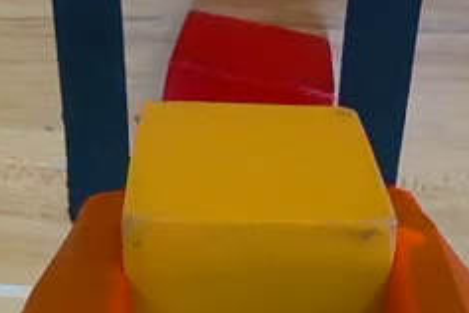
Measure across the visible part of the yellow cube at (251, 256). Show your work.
True span ≈ 4.0 cm
Opposite edges: (125, 256), (390, 256)
Span in pixels = 390 - 125 = 265 px
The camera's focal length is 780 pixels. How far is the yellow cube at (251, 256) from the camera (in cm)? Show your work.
Distance = focal length · true span / span in pixels = 780 · 4.0 / 265 = 11.8 cm
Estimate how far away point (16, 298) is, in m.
0.271
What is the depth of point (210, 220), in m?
0.114
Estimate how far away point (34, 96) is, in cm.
23.2
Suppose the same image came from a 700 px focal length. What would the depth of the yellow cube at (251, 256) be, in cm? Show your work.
Distance = focal length · true span / span in pixels = 700 · 4.0 / 265 = 10.6 cm
